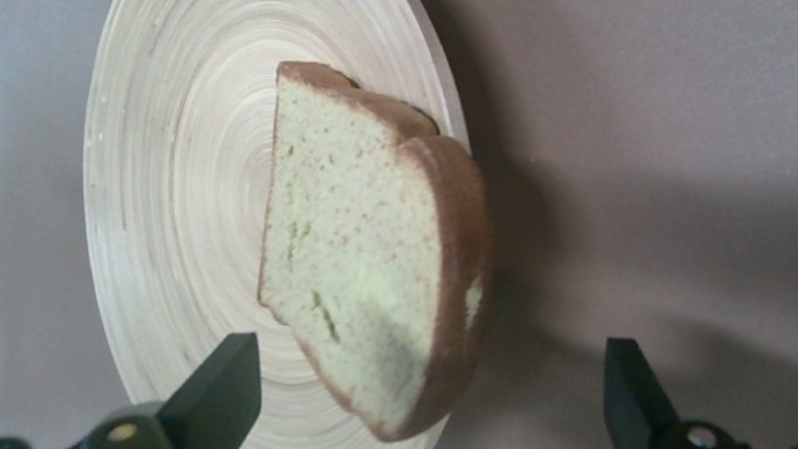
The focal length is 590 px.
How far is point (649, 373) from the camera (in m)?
0.128
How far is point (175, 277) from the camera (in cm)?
34.6
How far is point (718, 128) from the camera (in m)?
0.184
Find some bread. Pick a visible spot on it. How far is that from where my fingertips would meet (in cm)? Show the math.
Where the fingertips would meet: pixel (437, 353), depth ≈ 16.4 cm
Bread: pixel (376, 236), depth ≈ 19.6 cm
Ahead = object depth - fingertip depth = 19.6 - 16.4 = 3.2 cm
Right of the fingertips ≈ -2.3 cm
Down from the fingertips ≈ -2.7 cm
Total distance = √(ahead² + right² + down²) = √(3.2² + (-2.3)² + (-2.7)²) = 4.8 cm
